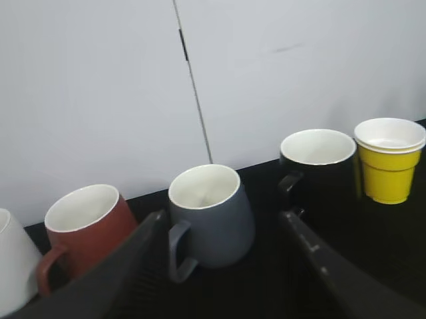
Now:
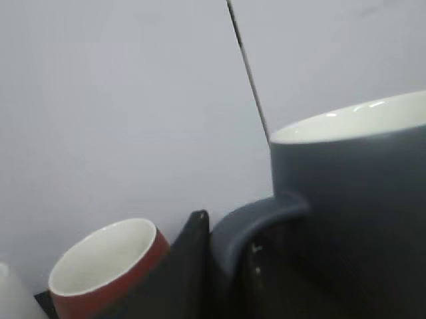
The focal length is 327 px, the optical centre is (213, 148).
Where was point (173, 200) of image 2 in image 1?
[133, 166]
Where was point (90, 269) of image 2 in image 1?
[72, 216]
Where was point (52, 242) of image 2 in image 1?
[33, 191]
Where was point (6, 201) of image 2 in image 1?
out of view
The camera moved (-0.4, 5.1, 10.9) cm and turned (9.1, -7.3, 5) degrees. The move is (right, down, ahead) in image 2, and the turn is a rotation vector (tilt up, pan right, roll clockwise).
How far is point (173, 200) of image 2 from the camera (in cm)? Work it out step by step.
Same point in image 1: (133, 166)
Lens distortion: small
Without the rotation = (133, 166) rotated by (-9.1, 7.3, -5) degrees = (179, 223)
Shift in y = 223 − 200 = 23 px
Pixels from centre = 223 − 148 = 75 px
Depth = (focal length × move down − pixels from centre × move ahead) / shift = (327 × 5.1 − 75 × 10.9) / 23 = (1667.7 − 817.5) / 23 = 850.2 / 23 = 37.0 cm
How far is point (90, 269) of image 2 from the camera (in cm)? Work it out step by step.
Same point in image 1: (72, 216)
Lens distortion: small
Without the rotation = (72, 216) rotated by (-9.1, 7.3, -5) degrees = (122, 279)
Shift in x = 122 − 90 = 32 px
Pixels from centre = 122 − 213 = -91 px
Depth = (focal length × move right − pixels from centre × move ahead) / shift = (327 × (-0.4) − (-91) × 10.9) / 32 = (-130.8 − (-991.9)) / 32 = 861.1 / 32 = 26.9 cm
